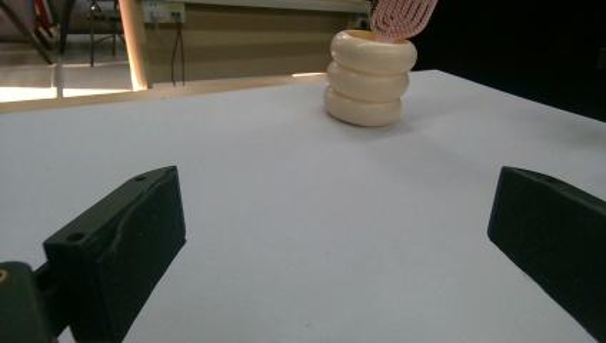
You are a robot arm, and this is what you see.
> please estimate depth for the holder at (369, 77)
It's roughly 35.9 cm from the lens.
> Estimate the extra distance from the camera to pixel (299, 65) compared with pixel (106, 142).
by 146.1 cm
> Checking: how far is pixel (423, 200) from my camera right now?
It's 27.2 cm away.
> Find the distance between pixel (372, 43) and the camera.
I'd say 34.7 cm.
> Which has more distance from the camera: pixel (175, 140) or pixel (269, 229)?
Pixel (175, 140) is the farther one.
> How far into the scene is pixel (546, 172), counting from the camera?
I'd estimate 34.6 cm.
